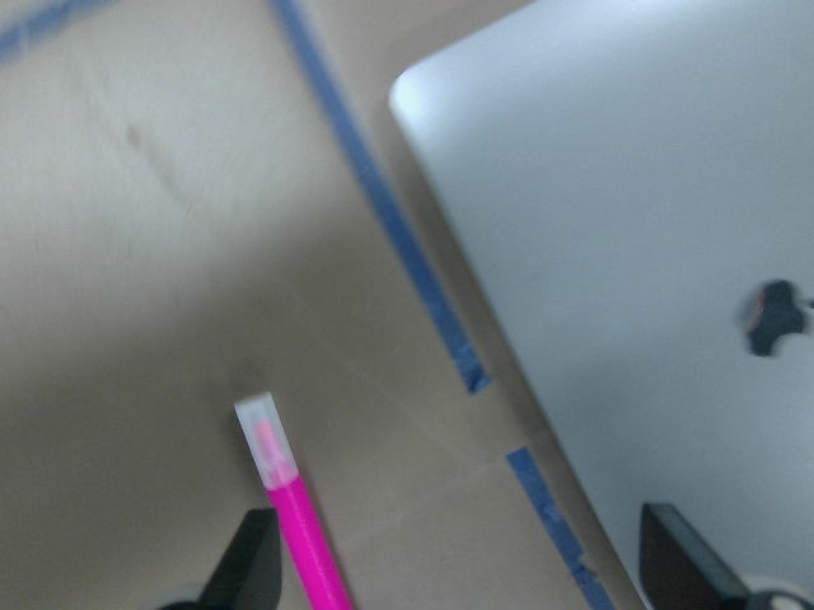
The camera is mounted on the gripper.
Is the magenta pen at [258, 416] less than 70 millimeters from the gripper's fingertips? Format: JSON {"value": false}
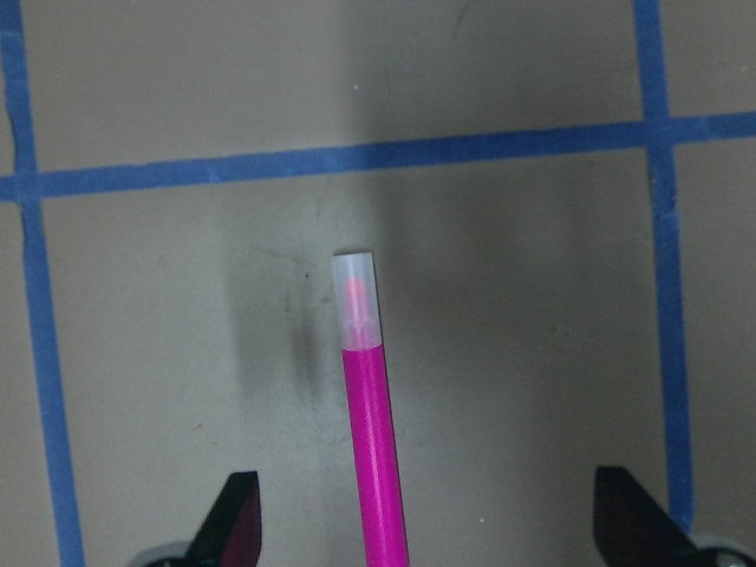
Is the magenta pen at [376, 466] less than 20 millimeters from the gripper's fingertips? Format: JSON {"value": false}
